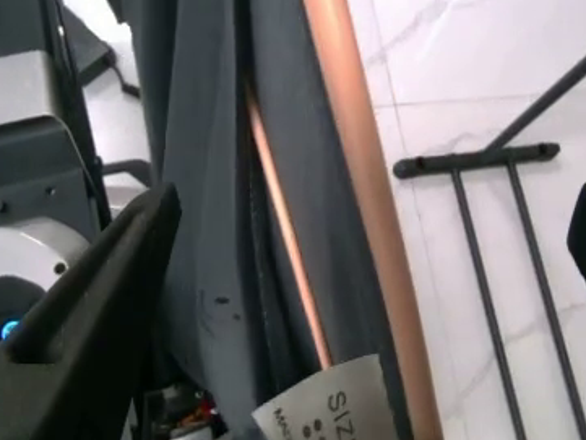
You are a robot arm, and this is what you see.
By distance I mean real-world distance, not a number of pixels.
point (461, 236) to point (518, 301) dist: 18.8 cm
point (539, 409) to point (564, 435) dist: 7.3 cm
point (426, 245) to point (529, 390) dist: 37.4 cm
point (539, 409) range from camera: 104.9 cm
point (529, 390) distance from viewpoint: 105.9 cm
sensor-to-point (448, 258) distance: 111.6 cm
